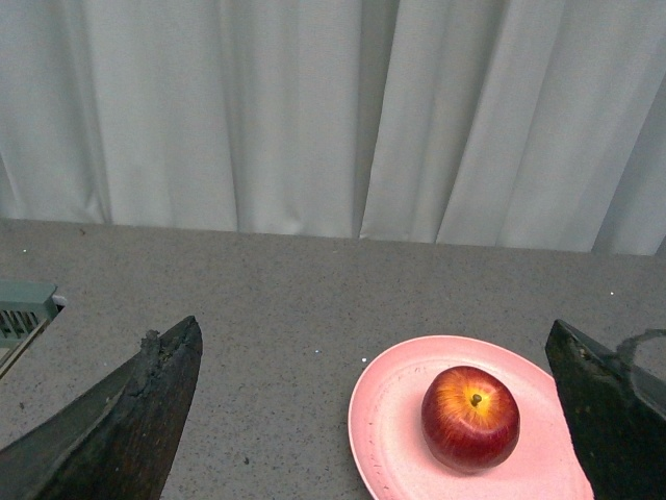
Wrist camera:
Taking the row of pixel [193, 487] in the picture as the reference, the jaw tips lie above it.
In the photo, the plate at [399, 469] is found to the right of the gripper.
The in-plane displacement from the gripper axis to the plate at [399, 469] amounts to 0.05 meters right and 0.27 meters down.
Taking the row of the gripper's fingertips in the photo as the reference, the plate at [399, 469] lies below it.
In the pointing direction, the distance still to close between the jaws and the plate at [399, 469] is 0.14 meters.
